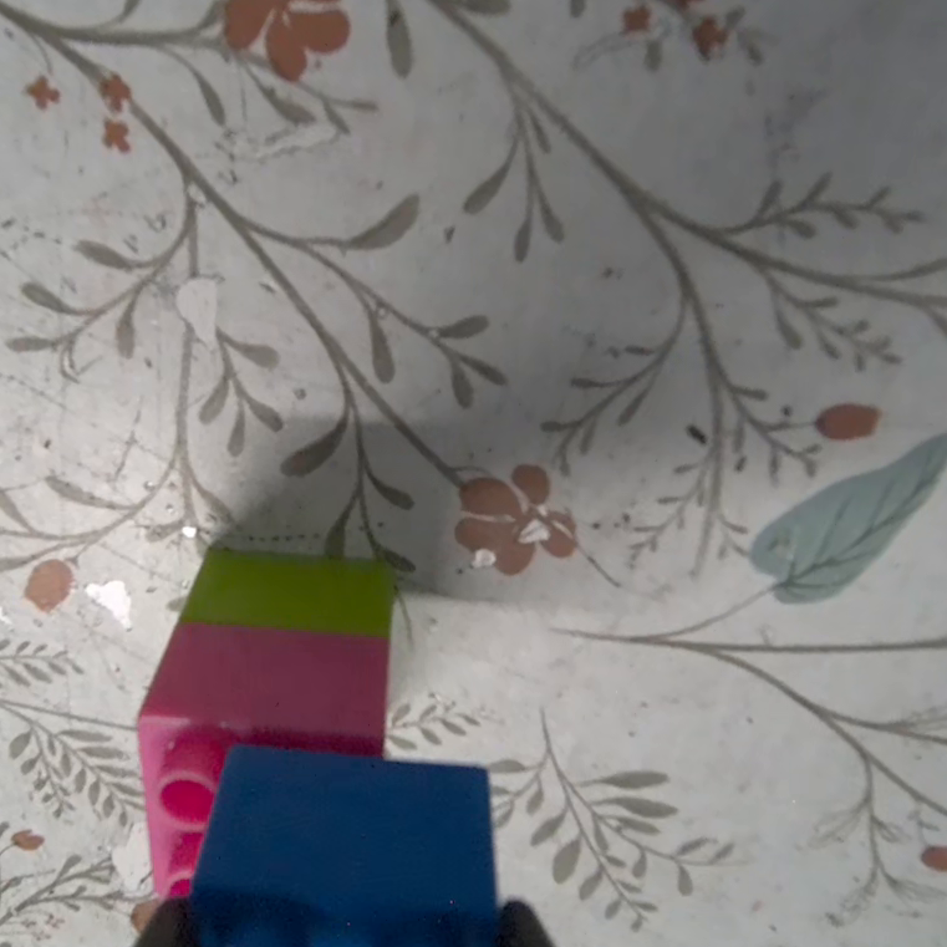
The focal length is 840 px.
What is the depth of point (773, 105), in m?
0.106
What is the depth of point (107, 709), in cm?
15.6
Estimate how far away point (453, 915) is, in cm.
8.5
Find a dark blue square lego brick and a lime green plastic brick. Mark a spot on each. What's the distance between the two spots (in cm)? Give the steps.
Dark blue square lego brick: pixel (345, 886), depth ≈ 8.7 cm
Lime green plastic brick: pixel (270, 591), depth ≈ 13.3 cm
Difference across the image ≈ 2.6 cm
Depth difference = 13.3 - 8.7 = 4.6 cm
Total distance = √(difference across the image² + depth difference²) = √(2.6² + 4.6²) = 5.3 cm
